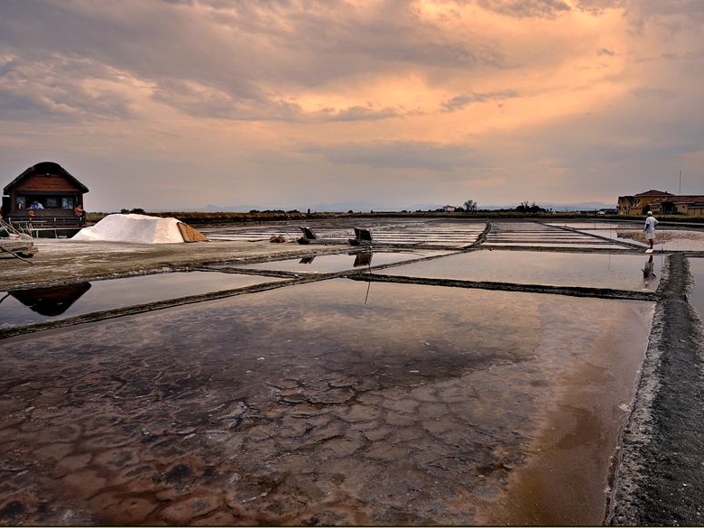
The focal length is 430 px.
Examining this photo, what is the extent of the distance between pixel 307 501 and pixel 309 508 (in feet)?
0.19

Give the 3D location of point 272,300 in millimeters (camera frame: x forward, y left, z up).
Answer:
(7163, 1325, -601)

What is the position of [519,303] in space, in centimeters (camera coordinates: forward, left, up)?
(671, -260, -62)

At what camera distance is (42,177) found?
2776 centimetres

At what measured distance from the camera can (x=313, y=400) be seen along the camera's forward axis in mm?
3256

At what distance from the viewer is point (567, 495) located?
84.9 inches

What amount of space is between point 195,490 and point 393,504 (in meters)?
1.01

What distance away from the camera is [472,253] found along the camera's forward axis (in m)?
15.3

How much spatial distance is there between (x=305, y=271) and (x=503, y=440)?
26.9ft

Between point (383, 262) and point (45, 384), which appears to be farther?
point (383, 262)

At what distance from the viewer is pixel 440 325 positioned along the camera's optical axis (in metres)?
5.43

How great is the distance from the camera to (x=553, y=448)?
8.49 ft

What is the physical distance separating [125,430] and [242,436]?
0.79 meters

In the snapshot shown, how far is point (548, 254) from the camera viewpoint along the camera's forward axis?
14.4 m

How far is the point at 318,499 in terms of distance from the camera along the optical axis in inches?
84.0

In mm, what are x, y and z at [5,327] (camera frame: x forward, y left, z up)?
(5470, 4378, -801)

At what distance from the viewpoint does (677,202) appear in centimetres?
6434

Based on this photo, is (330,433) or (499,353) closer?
(330,433)

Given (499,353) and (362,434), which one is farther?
(499,353)

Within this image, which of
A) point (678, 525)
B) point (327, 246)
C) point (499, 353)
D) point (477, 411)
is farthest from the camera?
point (327, 246)

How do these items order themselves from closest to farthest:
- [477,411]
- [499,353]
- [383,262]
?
[477,411], [499,353], [383,262]

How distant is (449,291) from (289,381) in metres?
4.75

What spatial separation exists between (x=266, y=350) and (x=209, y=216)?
196 feet
